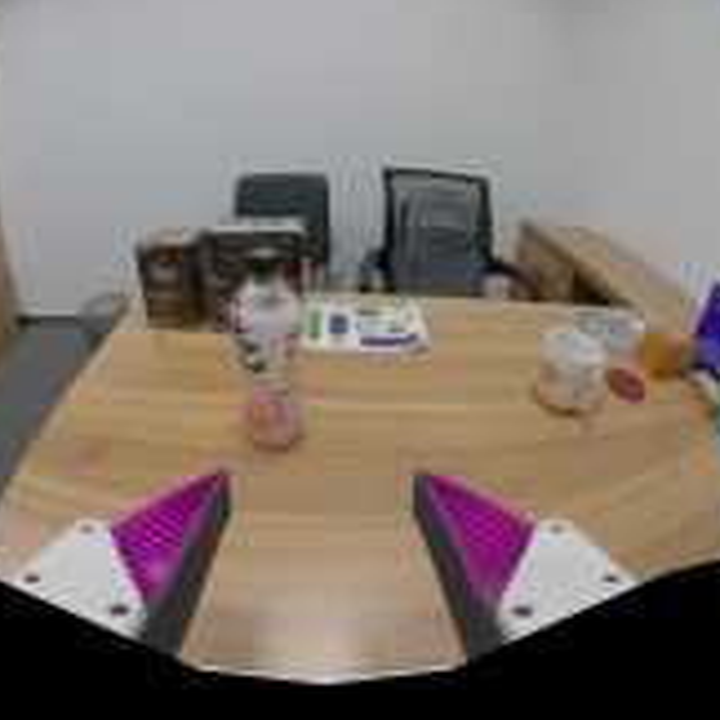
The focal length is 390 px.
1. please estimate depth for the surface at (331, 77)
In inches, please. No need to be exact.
roughly 52in
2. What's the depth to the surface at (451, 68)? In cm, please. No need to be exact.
roughly 133cm
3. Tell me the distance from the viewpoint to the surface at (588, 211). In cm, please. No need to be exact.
roughly 154cm
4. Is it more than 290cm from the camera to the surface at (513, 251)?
no
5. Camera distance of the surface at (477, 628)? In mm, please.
roughly 74mm
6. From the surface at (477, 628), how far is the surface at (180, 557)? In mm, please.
roughly 81mm
